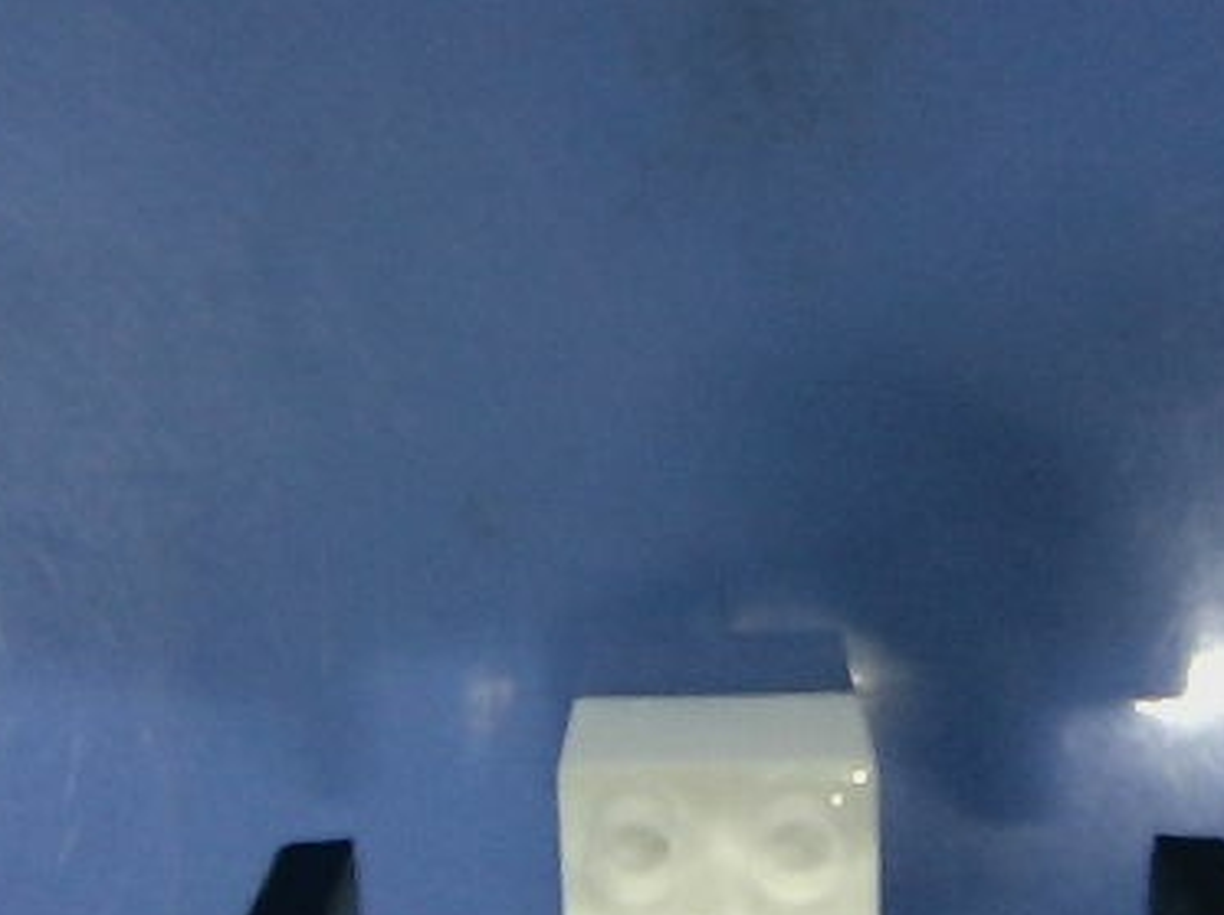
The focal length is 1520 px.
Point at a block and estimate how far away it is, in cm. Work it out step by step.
Location: (713, 811)
Opposite edges: (563, 879), (878, 874)
Size in pixels = sqrt((878 - 563)**2 + (879 - 874)**2) = 315 px
Real size ~ 3.3 cm
Depth = focal length * real size / size in pixels = 1520 * 3.3 / 315 = 15.9 cm
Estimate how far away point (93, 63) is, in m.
0.171
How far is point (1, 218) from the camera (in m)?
0.174
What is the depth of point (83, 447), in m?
0.177
